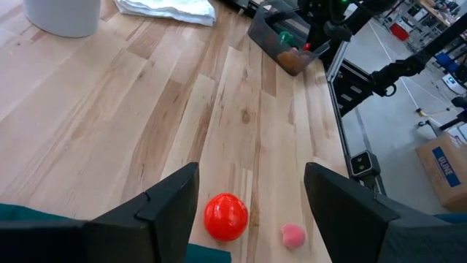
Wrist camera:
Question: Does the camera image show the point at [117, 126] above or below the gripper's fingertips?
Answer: Above.

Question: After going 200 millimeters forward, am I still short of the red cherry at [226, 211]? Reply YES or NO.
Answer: NO.

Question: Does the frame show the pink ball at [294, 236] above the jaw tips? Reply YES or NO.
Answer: NO.

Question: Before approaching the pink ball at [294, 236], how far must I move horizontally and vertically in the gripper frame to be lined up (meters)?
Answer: right by 0.074, then down by 0.198

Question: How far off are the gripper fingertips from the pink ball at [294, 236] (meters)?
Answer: 0.272

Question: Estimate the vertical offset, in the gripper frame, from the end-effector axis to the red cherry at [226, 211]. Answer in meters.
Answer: down by 0.131

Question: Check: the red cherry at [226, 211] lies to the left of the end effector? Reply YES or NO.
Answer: YES.

